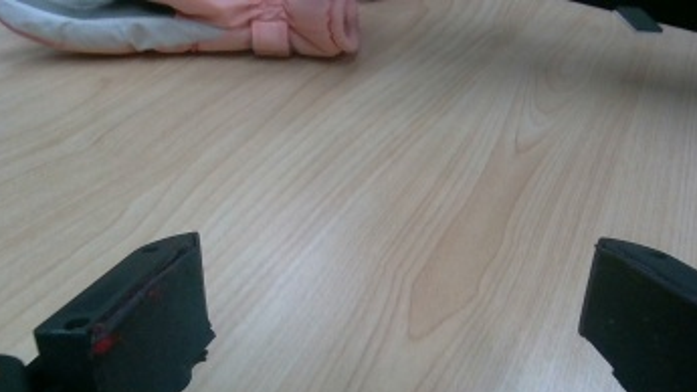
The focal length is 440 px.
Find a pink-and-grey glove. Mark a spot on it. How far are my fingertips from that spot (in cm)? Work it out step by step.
Where the fingertips would meet: pixel (391, 272), depth ≈ 11.4 cm
Pink-and-grey glove: pixel (271, 27), depth ≈ 25.8 cm
Ahead = object depth - fingertip depth = 25.8 - 11.4 = 14.4 cm
Right of the fingertips ≈ -5.8 cm
Down from the fingertips ≈ -13.5 cm
Straight-line distance = √(ahead² + right² + down²) = √(14.4² + (-5.8)² + (-13.5)²) = 20.6 cm
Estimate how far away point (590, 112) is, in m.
0.26
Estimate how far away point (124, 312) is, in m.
0.07
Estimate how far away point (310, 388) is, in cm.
13.8
